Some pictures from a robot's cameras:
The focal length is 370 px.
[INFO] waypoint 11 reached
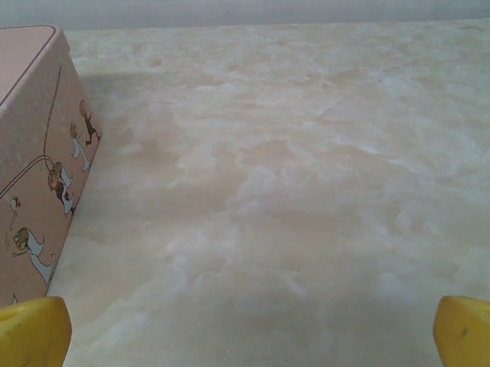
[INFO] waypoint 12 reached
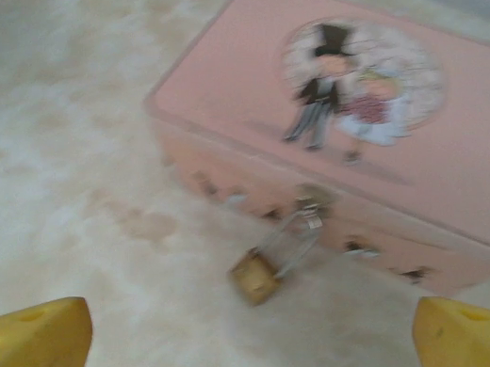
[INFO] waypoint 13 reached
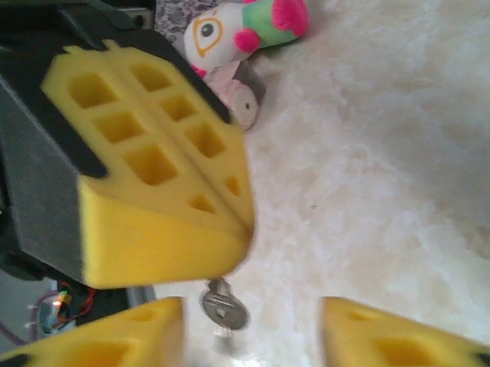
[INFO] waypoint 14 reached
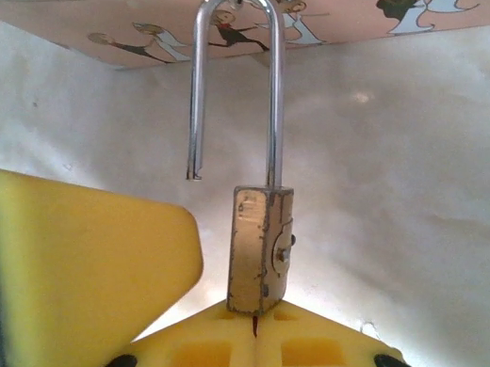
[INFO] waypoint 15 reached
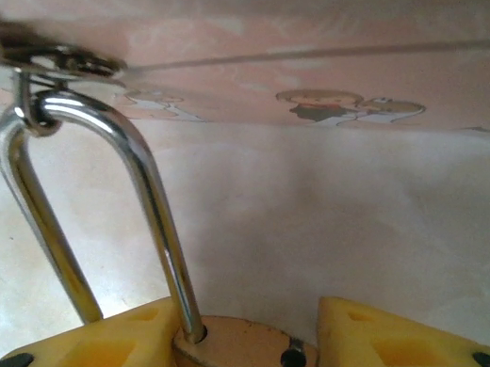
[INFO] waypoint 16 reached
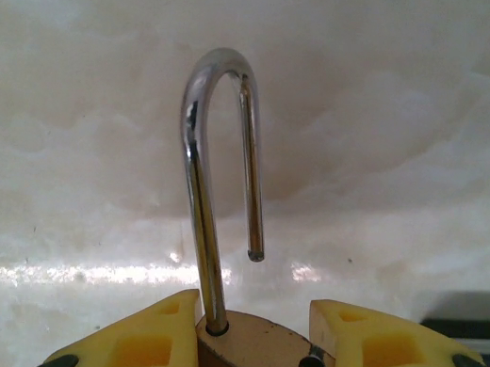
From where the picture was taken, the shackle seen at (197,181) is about 7.0 cm away.
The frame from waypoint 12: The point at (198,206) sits 29.2 cm from the camera.
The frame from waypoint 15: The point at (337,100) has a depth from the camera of 6.1 cm.
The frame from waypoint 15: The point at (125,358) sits 7.2 cm from the camera.
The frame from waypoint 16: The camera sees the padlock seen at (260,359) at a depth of 6.7 cm.
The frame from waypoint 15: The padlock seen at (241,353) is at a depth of 8.1 cm.
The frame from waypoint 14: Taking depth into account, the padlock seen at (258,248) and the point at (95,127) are 16.1 cm apart.
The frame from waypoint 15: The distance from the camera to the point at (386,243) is 9.2 cm.
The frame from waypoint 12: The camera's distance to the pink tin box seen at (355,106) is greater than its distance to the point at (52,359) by 16.1 cm.
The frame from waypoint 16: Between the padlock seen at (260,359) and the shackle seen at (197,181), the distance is 3.4 cm.
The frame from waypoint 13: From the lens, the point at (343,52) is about 46.2 cm away.
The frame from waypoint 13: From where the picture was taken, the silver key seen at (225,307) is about 10.6 cm away.
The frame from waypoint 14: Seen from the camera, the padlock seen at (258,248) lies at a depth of 7.6 cm.
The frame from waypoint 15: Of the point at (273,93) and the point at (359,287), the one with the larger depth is the point at (359,287).
